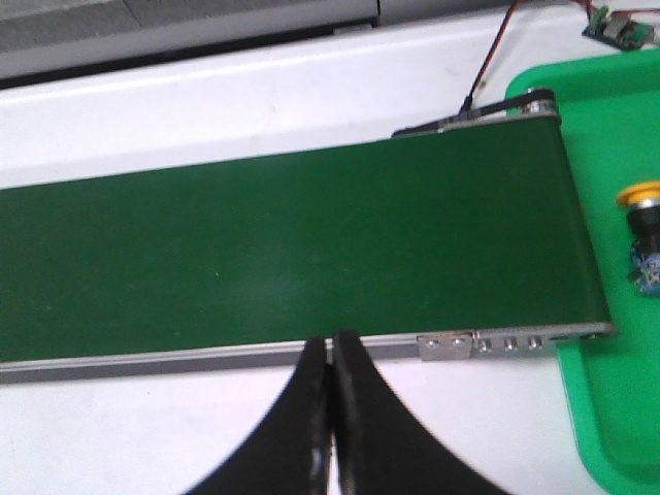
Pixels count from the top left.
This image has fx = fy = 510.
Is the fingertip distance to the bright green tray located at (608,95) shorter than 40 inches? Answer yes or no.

Yes

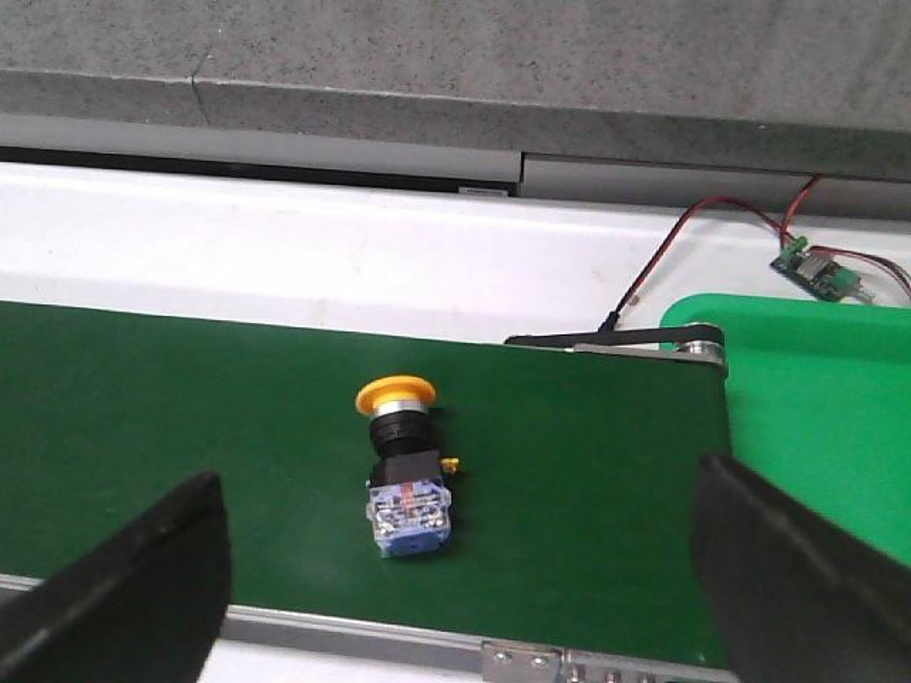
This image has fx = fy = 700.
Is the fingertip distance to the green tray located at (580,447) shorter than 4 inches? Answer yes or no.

No

